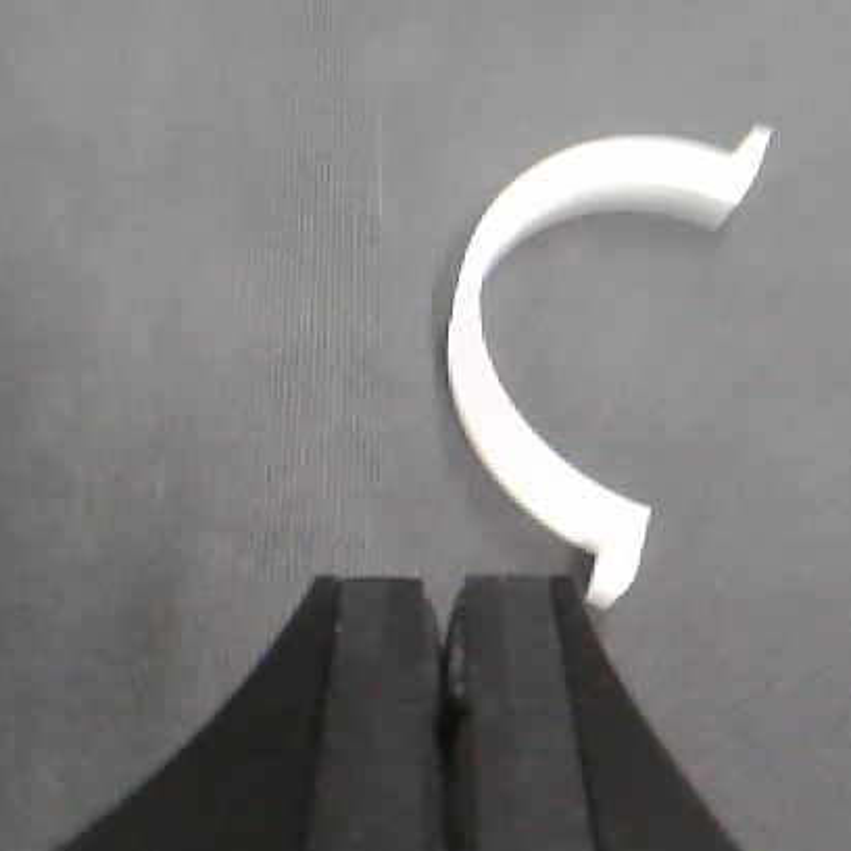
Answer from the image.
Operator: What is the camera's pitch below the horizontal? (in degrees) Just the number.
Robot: 67
